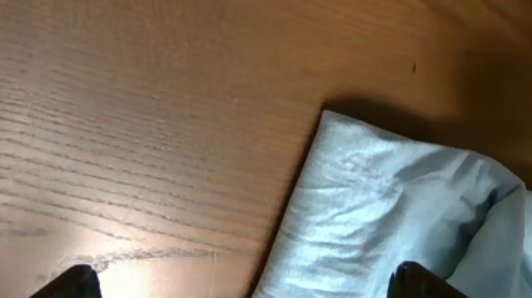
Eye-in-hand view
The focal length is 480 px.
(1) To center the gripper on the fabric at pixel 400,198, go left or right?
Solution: The side of the gripper that the fabric at pixel 400,198 is on is the right.
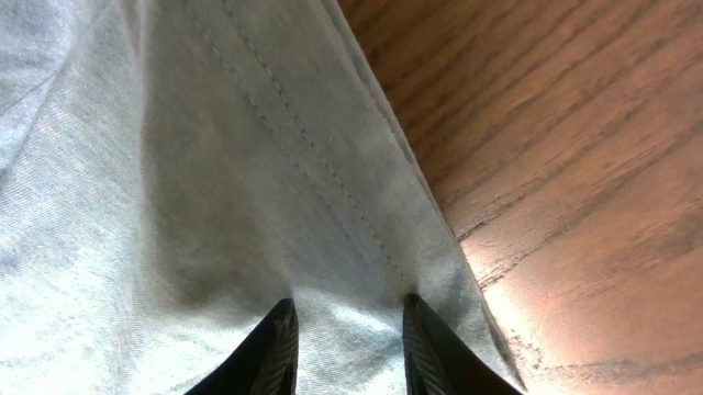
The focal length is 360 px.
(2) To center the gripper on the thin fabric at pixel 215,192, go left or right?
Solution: The side of the gripper that the thin fabric at pixel 215,192 is on is the left.
